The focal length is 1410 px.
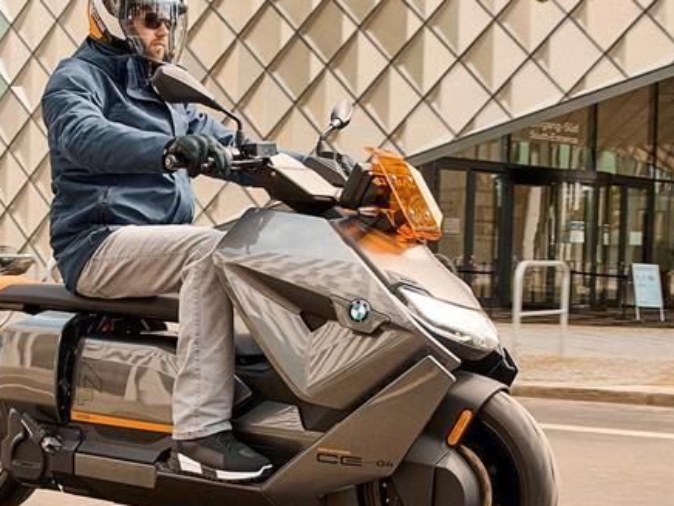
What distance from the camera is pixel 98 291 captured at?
15.7 feet

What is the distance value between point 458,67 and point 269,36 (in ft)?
12.6

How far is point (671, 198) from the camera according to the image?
26545 mm

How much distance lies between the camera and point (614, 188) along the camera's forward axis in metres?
25.3

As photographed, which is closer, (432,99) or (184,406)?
(184,406)

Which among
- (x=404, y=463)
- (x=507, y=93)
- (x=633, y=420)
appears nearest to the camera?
(x=404, y=463)

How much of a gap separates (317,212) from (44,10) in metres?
25.1

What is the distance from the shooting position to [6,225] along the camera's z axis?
28572mm

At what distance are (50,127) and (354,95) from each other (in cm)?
2028

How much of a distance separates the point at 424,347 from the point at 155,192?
1.28m

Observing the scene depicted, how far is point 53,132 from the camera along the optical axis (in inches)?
187

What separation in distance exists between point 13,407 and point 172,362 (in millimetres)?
807

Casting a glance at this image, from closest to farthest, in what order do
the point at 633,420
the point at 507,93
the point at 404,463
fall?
the point at 404,463 < the point at 633,420 < the point at 507,93

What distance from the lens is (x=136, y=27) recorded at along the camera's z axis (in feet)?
16.1

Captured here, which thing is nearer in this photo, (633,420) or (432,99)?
(633,420)

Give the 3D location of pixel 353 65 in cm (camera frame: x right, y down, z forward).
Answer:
(28, -323, 2442)

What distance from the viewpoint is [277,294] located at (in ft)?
14.2

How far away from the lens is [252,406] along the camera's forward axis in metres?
4.45

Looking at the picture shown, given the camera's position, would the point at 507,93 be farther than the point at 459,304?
Yes

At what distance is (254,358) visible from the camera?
4517 mm

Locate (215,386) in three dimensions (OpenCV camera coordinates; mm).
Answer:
(-380, 416, 4415)

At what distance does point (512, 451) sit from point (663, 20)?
61.8 ft

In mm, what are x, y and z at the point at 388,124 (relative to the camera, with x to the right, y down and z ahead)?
(877, -2180, 24084)
